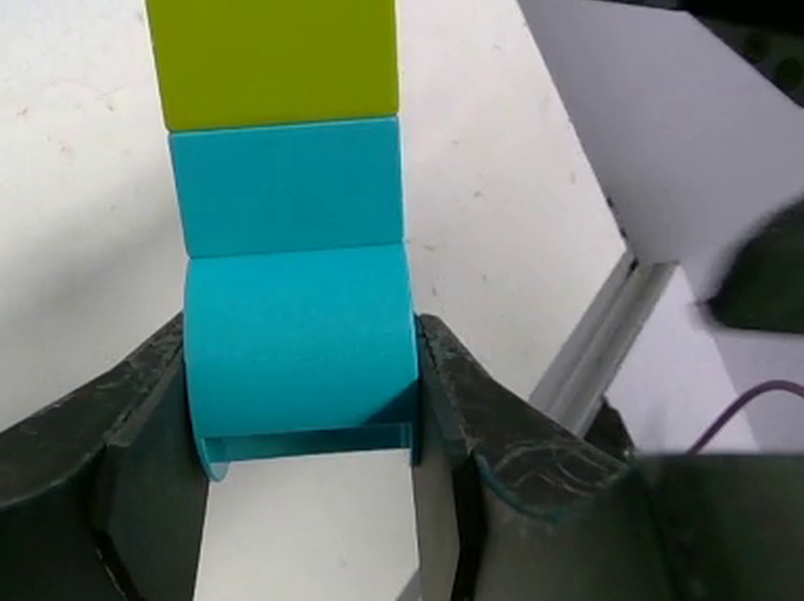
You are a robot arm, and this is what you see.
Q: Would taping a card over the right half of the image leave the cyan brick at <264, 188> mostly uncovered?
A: yes
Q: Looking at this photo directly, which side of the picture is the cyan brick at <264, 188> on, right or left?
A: left
